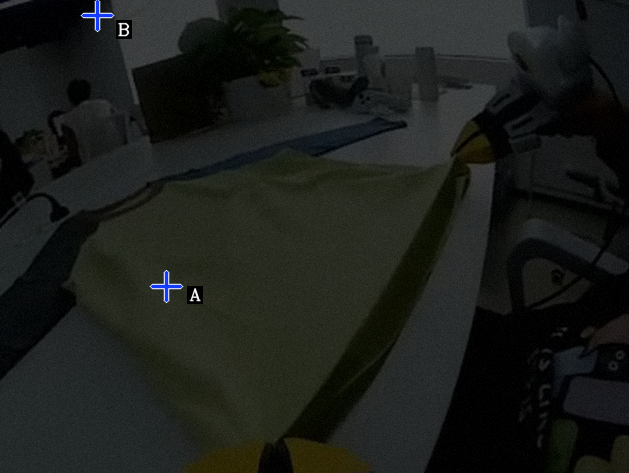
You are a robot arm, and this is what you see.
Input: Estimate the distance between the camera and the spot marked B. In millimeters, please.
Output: 3307
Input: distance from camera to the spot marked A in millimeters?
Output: 232
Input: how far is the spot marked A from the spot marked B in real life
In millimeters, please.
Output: 5080
